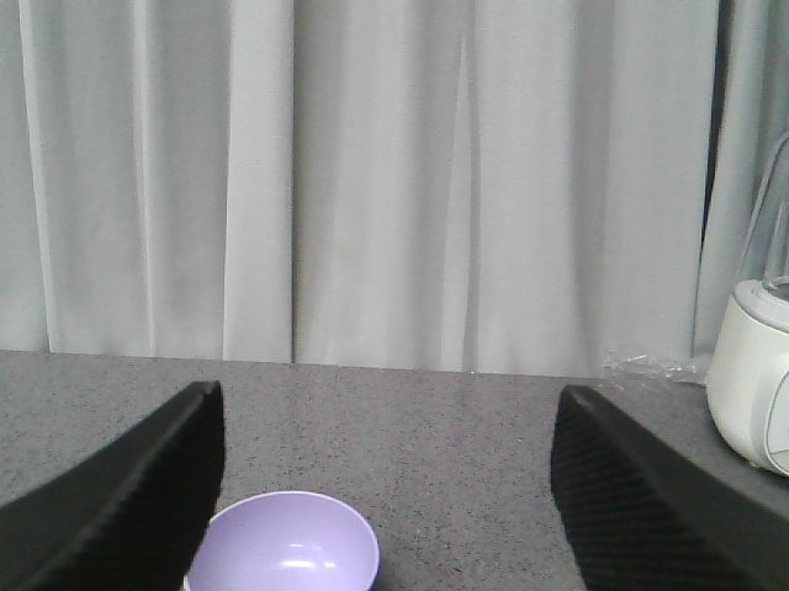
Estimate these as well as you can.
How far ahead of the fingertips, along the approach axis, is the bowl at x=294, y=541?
approx. 10.9 inches
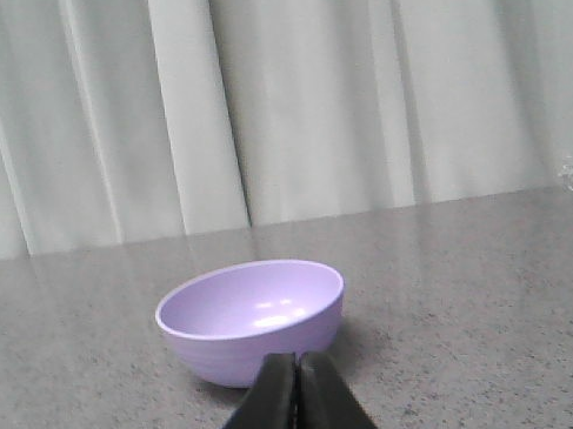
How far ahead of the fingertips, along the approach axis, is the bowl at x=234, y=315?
approx. 12.4 inches
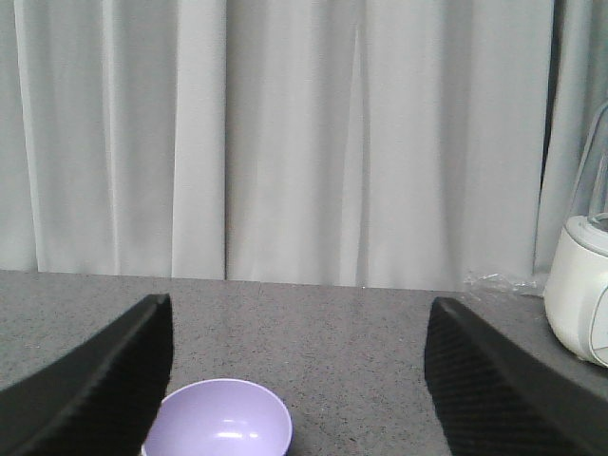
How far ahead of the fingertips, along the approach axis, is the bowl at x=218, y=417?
approx. 10.9 inches
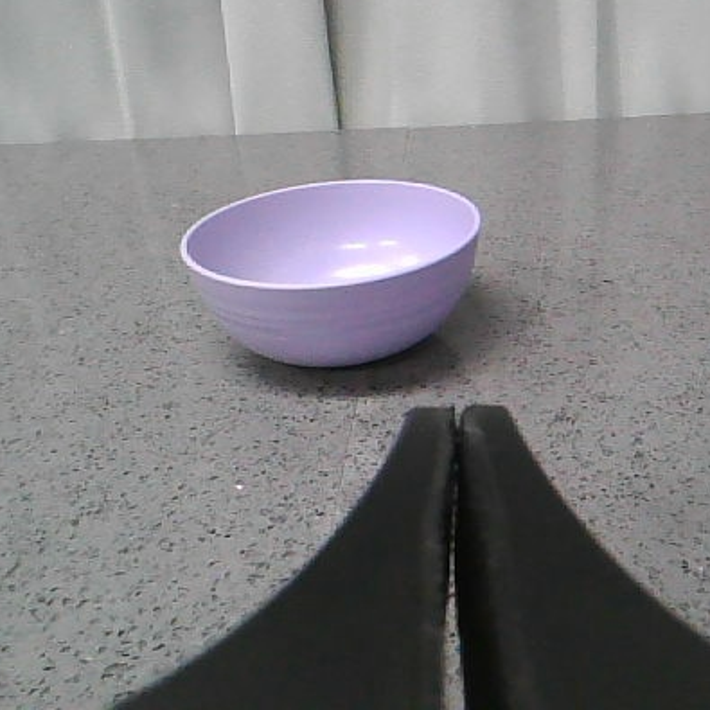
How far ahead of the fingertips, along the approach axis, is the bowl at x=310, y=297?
approx. 8.4 inches
